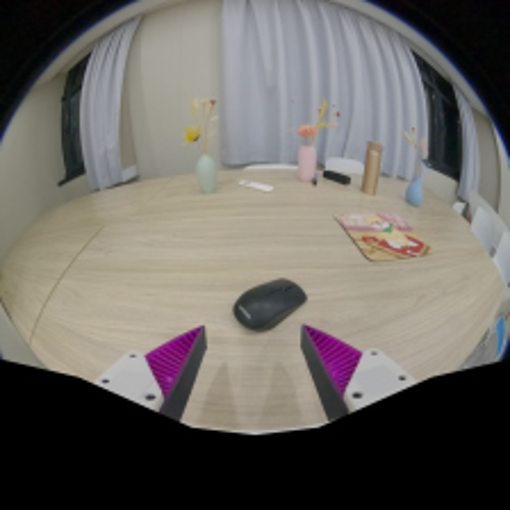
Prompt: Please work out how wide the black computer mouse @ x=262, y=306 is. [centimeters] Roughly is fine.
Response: about 6 cm

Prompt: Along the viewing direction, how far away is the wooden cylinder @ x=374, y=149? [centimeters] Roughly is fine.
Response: about 56 cm

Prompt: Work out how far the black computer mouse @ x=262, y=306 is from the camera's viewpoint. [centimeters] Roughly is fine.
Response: about 25 cm

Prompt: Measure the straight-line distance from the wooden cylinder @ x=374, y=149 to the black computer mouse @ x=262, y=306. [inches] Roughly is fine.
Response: about 27 in

